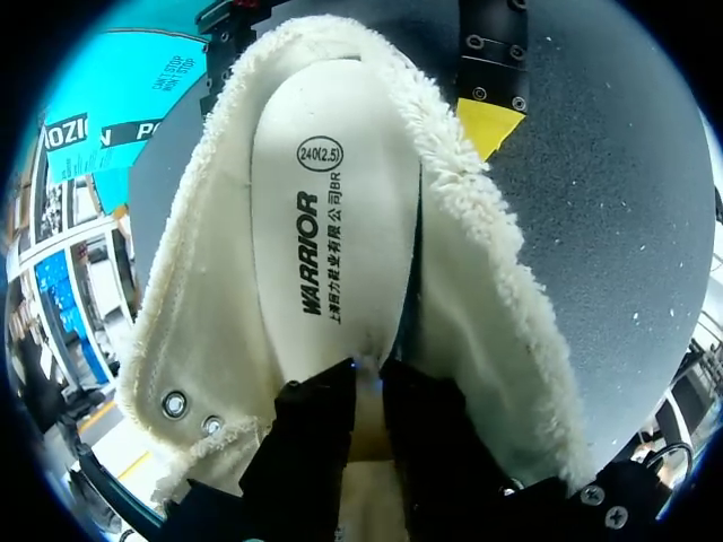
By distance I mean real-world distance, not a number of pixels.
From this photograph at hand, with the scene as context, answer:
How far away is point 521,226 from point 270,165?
0.097 meters

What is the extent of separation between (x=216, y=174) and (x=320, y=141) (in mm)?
38

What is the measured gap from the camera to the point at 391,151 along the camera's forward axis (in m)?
0.067

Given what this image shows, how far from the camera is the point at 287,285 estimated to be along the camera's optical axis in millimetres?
92

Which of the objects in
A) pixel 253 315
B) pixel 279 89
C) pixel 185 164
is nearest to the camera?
pixel 279 89

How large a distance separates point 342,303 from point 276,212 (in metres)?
0.043

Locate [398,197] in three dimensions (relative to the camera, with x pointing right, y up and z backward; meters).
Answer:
(0.010, 0.025, -0.073)

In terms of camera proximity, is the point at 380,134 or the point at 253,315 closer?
the point at 380,134

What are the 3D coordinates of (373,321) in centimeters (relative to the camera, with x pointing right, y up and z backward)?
(0.2, -1.7, -9.3)

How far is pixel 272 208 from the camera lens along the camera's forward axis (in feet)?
0.266

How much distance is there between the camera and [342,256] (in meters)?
0.085

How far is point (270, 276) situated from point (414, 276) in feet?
0.184

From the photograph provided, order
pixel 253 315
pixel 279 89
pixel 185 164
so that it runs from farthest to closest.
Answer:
1. pixel 185 164
2. pixel 253 315
3. pixel 279 89

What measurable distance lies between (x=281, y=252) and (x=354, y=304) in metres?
0.034

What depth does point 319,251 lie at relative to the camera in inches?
3.35

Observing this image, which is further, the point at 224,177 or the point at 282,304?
the point at 282,304

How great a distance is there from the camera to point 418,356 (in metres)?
0.092

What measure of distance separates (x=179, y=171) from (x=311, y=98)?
16.5cm

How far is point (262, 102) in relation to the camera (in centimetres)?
6.5

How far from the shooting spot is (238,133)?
0.066 meters

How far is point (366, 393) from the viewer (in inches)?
4.00

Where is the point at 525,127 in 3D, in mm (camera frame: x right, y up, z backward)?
(61, 58, -63)

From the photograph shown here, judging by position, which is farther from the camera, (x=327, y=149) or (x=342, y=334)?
(x=342, y=334)
